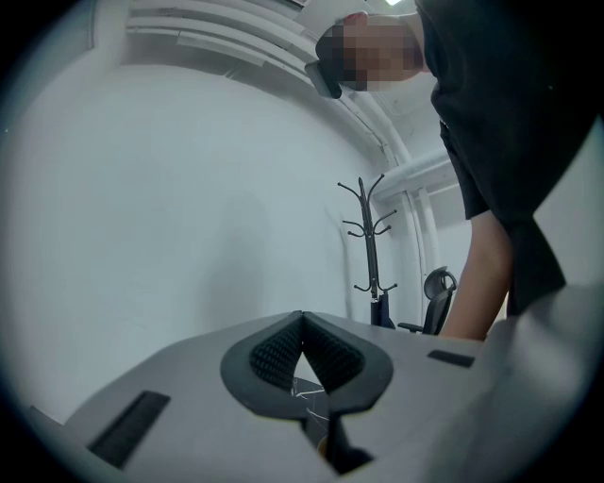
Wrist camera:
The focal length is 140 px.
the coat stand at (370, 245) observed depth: 0.794m.
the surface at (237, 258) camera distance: 0.594m.
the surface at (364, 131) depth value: 1.347m.
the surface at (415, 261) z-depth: 1.216m.
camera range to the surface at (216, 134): 0.609m.
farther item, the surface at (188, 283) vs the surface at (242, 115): The surface at (242, 115).
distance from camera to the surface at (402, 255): 1.500m.
